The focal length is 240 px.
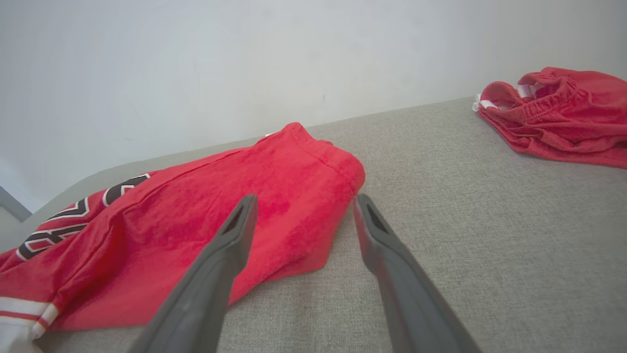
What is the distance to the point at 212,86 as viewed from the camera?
0.547 metres

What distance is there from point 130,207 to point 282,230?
131 millimetres

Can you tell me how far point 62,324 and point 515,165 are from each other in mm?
403

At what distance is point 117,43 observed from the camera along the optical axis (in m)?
0.516

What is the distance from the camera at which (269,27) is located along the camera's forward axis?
47.1cm

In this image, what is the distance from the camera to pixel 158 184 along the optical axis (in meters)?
0.199

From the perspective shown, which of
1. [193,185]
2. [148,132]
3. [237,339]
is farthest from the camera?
[148,132]

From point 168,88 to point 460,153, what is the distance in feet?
2.014

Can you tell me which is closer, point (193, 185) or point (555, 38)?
point (193, 185)

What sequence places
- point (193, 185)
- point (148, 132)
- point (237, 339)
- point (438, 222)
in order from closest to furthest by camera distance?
point (237, 339) < point (438, 222) < point (193, 185) < point (148, 132)

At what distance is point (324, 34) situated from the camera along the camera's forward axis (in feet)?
1.539

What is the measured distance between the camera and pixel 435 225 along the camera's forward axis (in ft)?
0.584

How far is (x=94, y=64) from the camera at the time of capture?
546 mm

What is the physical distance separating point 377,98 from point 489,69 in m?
0.225

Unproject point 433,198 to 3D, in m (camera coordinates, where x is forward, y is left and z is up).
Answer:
(0.198, -0.100, -0.020)

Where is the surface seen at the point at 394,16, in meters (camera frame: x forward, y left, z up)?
(0.441, -0.153, 0.297)

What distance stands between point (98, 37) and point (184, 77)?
0.209 m

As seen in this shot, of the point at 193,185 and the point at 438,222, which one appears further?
the point at 193,185

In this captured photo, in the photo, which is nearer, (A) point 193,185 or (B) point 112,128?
(A) point 193,185

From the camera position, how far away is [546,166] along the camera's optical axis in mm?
198

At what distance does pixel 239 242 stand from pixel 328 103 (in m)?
0.503

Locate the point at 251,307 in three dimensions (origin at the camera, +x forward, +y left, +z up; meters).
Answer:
(0.164, 0.042, -0.092)

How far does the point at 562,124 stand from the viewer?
191mm
